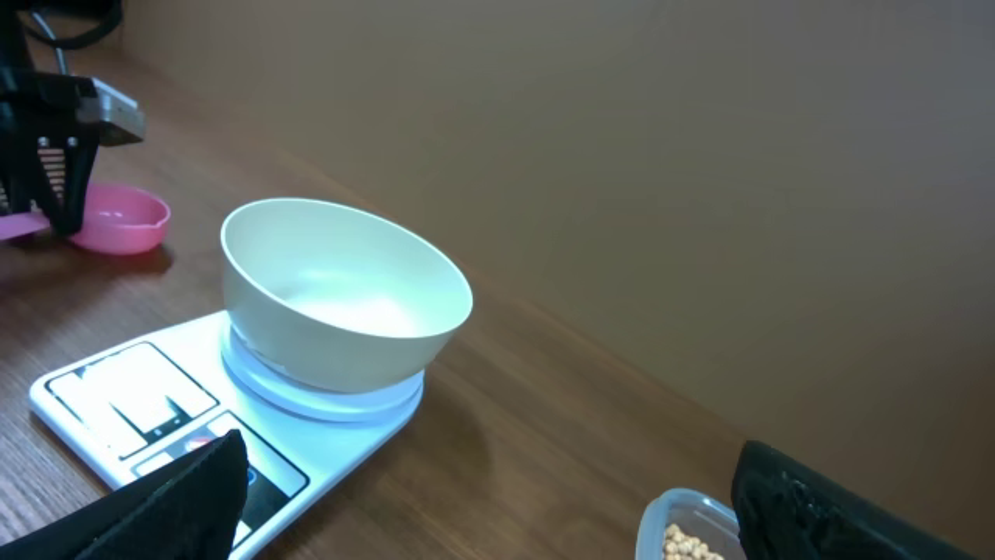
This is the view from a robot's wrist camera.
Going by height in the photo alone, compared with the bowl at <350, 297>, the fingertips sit lower.
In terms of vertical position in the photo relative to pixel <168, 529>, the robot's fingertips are further up.
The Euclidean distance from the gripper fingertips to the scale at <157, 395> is 26.4 centimetres.
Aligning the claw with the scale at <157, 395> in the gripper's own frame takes 18.8 centimetres to the left and 10.4 centimetres down.
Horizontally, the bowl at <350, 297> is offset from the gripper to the left.
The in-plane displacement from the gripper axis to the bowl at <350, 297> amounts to 11.4 centimetres to the left and 10.8 centimetres down.
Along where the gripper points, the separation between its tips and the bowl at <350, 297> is 28.4 centimetres.
